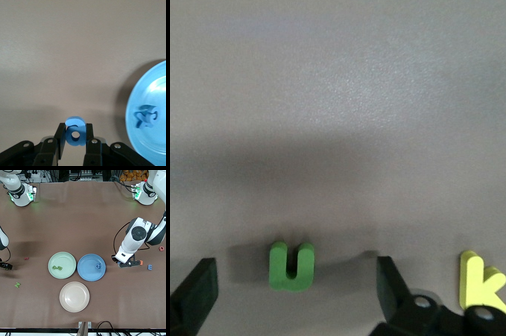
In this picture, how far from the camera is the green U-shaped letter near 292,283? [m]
0.149 m

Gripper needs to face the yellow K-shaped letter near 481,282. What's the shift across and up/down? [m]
right 0.096 m, down 0.003 m

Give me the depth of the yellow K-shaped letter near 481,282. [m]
0.148 m

